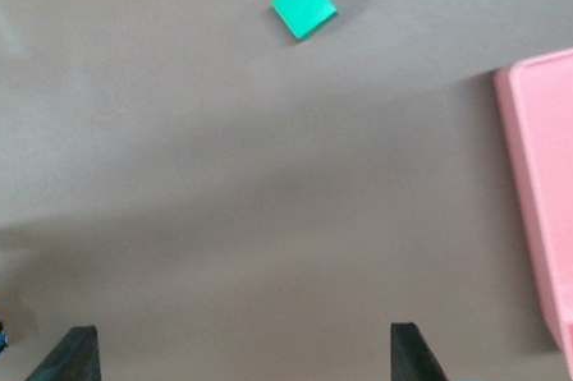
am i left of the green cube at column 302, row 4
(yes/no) yes
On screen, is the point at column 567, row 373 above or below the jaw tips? below
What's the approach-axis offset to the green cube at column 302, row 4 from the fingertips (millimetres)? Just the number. 355
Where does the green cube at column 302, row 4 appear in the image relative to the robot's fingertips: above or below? above
